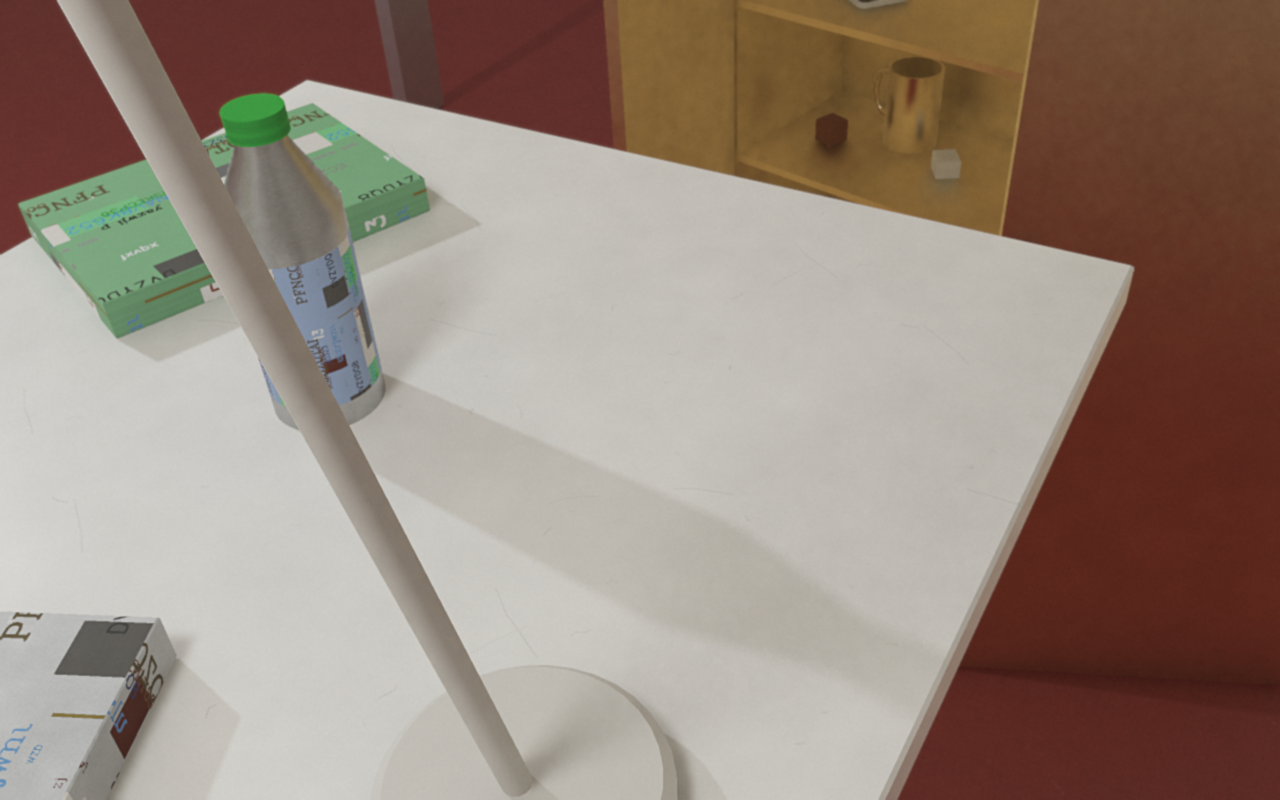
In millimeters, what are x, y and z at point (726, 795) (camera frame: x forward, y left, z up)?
(468, -33, -153)

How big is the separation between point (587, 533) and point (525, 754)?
0.139 m

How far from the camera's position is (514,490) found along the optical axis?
610 mm

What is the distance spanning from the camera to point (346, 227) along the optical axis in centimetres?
61.1

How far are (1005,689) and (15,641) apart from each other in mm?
1270

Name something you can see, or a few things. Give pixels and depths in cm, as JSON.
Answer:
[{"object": "bottle", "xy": [304, 251], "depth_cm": 58.8}]

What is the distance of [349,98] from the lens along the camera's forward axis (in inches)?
38.84

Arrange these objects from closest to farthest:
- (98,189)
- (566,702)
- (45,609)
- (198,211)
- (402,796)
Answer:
(198,211) < (402,796) < (566,702) < (45,609) < (98,189)

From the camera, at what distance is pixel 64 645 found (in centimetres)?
50.9

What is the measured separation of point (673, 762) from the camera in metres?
0.466

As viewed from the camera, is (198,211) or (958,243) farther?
(958,243)

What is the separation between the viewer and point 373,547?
34.9 cm

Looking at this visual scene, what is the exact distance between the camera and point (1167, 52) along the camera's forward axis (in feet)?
3.368

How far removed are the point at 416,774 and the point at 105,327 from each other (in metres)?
0.417

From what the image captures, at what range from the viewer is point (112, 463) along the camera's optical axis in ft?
2.107

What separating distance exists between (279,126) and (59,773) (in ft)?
0.970

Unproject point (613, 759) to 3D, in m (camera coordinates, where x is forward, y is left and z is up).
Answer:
(0.463, 0.010, -0.137)

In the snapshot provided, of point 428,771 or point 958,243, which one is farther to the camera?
point 958,243
